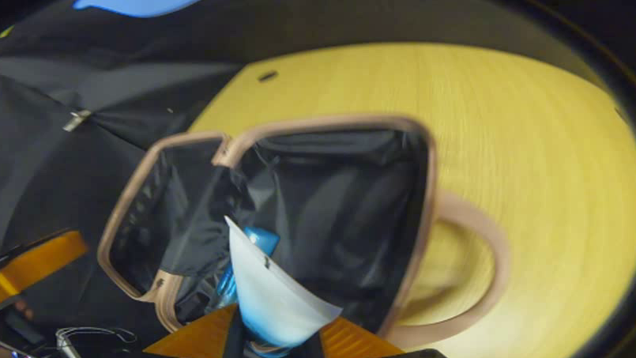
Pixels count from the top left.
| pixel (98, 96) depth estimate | 40.1cm. |
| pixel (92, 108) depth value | 41.6cm. |
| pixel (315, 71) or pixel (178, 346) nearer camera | Pixel (178, 346). |
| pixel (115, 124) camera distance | 52.0cm. |
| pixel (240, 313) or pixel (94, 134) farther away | Pixel (94, 134). |
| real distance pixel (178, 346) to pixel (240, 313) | 4.9cm. |
